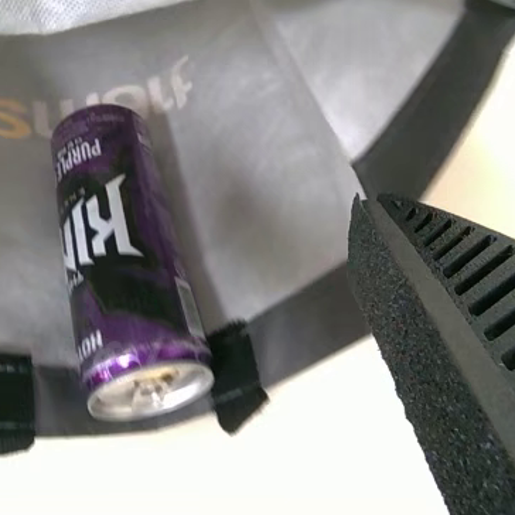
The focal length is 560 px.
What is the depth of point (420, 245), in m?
0.094
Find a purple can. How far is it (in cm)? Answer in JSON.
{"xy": [126, 263], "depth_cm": 23.9}
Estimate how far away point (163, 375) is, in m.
0.225
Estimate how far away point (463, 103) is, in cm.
13.9
